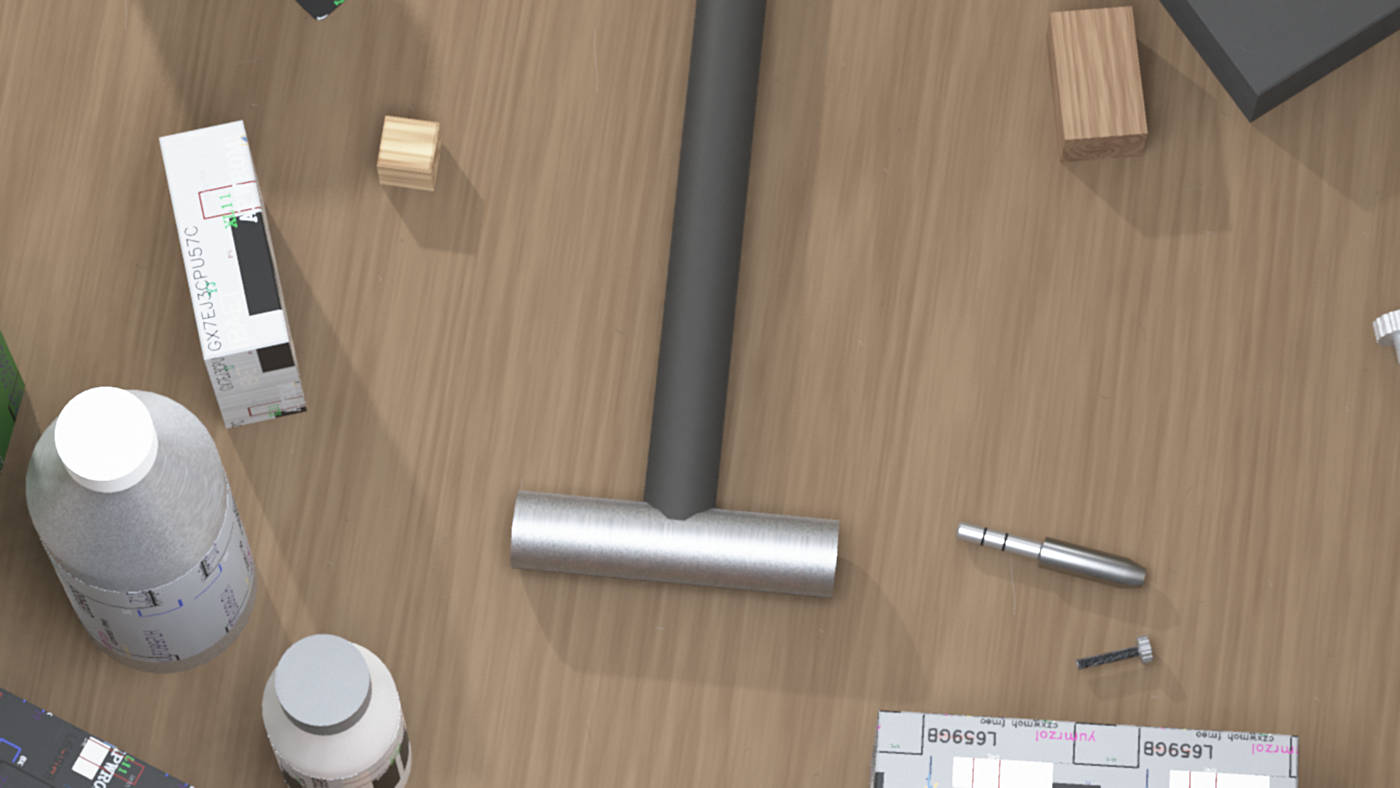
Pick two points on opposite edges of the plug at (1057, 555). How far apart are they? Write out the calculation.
Physical span ≈ 6.5 cm
Endpoints: (957, 529), (1143, 578)
Span in pixels = √((1143 - 957)² + (578 - 529)²) = 192 px
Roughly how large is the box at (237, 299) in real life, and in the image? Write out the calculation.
Physical span ≈ 10.7 cm
Endpoints: (202, 129), (263, 420)
Span in pixels = √((263 - 202)² + (420 - 129)²) = 297 px
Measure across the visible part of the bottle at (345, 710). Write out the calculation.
Physical span ≈ 4.5 cm
Endpoints: (262, 710), (401, 710)
Span in pixels = 401 - 262 = 139 px
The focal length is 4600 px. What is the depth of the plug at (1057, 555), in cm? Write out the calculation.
Depth = focal length · physical span / span in pixels = 4600 · 6.5 / 192 = 155.7 cm
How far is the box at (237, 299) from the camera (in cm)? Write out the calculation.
Depth = focal length · physical span / span in pixels = 4600 · 10.7 / 297 = 165.7 cm
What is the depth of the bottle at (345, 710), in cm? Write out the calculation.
Depth = focal length · physical span / span in pixels = 4600 · 4.5 / 139 = 148.9 cm
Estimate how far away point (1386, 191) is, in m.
1.62
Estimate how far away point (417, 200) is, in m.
1.62
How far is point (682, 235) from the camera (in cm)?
159.4
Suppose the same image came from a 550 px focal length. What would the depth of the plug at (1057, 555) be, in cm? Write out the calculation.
Depth = focal length · physical span / span in pixels = 550 · 6.5 / 192 = 18.6 cm
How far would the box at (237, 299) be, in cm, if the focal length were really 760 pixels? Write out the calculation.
Depth = focal length · physical span / span in pixels = 760 · 10.7 / 297 = 27.4 cm
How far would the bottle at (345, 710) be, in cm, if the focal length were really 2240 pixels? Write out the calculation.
Depth = focal length · physical span / span in pixels = 2240 · 4.5 / 139 = 72.5 cm
